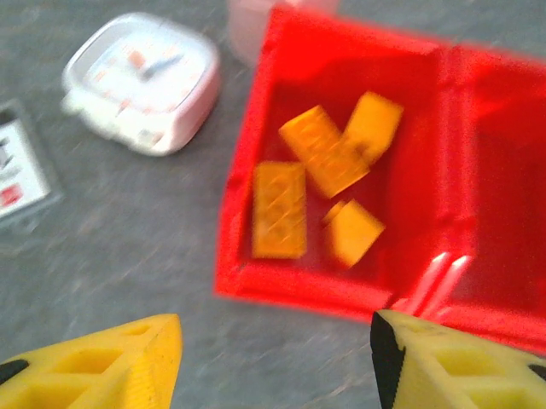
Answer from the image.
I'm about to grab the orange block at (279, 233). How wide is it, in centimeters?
3.4cm
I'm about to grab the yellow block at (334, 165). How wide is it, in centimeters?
3.2cm
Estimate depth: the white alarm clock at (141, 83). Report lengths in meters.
0.236m
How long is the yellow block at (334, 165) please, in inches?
2.5in
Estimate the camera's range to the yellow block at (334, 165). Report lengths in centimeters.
23.9cm
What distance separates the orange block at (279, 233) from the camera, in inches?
8.6in
